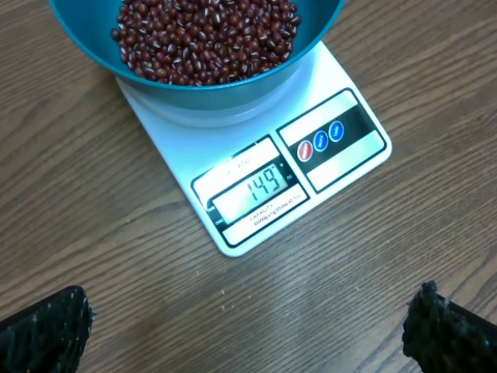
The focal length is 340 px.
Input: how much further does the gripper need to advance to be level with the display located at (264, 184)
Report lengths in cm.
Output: 14.7
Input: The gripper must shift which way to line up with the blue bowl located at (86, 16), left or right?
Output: left
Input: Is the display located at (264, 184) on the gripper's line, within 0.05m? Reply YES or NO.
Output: YES
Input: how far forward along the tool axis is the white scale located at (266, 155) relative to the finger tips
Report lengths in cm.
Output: 15.9
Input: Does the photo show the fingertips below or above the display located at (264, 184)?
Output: below
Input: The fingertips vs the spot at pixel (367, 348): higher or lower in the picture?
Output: higher
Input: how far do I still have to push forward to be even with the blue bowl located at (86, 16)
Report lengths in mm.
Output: 155
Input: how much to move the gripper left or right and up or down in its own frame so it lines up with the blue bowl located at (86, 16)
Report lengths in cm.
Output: left: 10.1, up: 7.7
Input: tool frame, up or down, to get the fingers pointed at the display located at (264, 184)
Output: down
